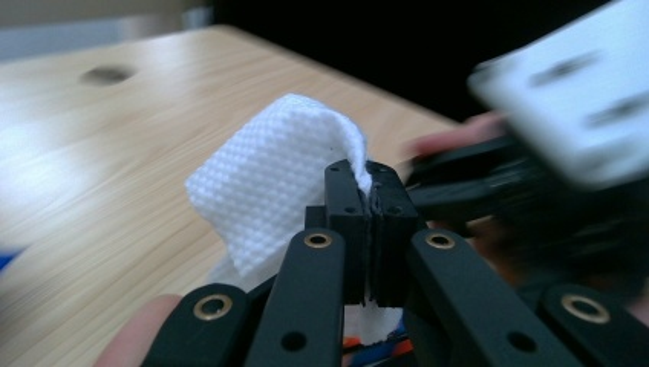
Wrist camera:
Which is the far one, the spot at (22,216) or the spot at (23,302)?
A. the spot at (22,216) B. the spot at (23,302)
A.
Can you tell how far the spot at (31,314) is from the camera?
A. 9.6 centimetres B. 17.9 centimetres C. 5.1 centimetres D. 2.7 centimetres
B.
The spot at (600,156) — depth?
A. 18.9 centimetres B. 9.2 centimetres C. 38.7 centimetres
B.
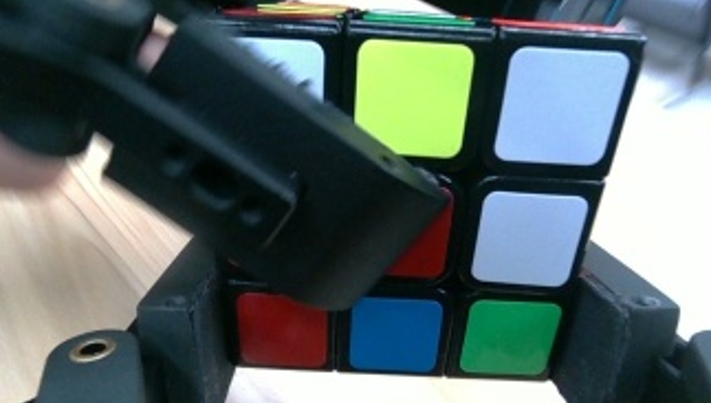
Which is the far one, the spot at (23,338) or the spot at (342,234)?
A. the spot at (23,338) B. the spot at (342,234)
A.
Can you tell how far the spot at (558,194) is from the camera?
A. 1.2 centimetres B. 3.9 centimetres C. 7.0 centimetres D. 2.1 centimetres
C.
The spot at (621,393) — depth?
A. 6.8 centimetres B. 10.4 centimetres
A.
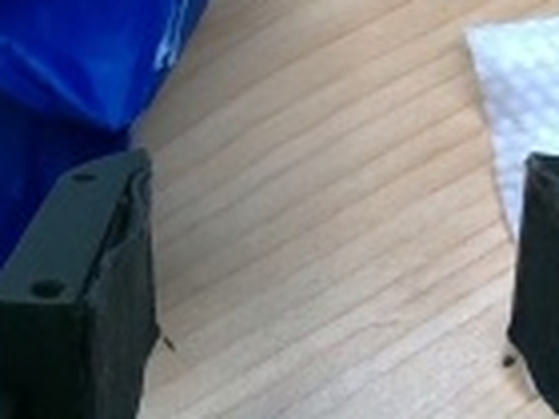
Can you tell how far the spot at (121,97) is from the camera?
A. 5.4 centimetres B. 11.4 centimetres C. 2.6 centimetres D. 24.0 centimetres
B.
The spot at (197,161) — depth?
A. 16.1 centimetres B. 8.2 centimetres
A.
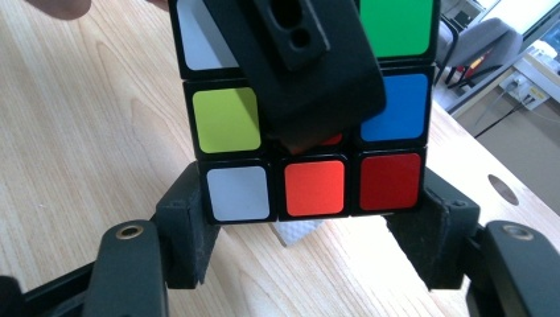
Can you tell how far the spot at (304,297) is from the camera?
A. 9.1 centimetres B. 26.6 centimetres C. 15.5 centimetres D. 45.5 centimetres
C.
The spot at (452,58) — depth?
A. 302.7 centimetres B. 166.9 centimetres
A.
